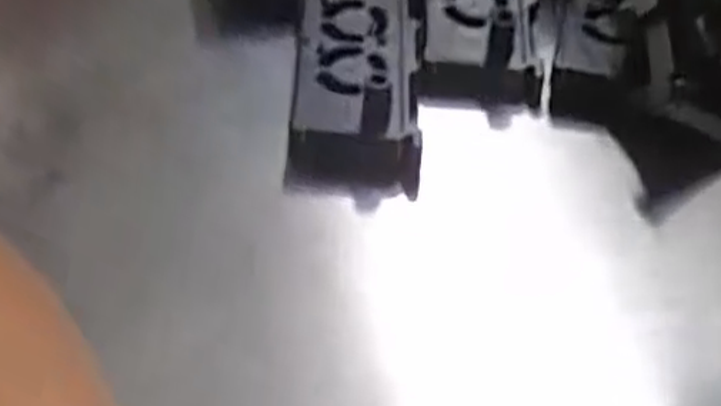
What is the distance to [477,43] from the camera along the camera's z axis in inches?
19.82

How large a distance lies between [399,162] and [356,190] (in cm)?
2.6

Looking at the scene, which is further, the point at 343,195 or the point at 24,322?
the point at 343,195

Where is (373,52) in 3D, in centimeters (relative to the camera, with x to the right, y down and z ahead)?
(0.7, -8.2, 51.0)

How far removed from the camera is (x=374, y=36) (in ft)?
1.690

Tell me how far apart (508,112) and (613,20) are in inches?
2.99

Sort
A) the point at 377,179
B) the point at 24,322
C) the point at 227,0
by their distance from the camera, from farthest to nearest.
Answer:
the point at 227,0
the point at 377,179
the point at 24,322

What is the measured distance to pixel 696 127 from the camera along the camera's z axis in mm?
475

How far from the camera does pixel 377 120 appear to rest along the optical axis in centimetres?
47.4

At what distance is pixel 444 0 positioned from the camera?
53.7cm

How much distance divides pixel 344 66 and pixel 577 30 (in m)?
0.139

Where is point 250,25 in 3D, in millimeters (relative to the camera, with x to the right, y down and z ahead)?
(-67, -108, 575)

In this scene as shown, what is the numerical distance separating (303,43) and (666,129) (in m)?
0.197

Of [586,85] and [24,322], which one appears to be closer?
[24,322]

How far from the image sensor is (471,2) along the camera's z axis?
540 mm

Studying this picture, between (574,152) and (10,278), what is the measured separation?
30.1 cm

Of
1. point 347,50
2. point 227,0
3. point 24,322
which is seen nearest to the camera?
point 24,322

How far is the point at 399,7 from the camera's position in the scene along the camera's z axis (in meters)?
0.532

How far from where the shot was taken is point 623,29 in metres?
0.508

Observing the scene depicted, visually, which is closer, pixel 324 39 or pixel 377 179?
pixel 377 179

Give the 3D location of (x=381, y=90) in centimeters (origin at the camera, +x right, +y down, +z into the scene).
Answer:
(1.1, -5.6, 47.1)

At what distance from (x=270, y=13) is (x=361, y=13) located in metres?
0.064

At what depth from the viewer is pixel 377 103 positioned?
18.60 inches
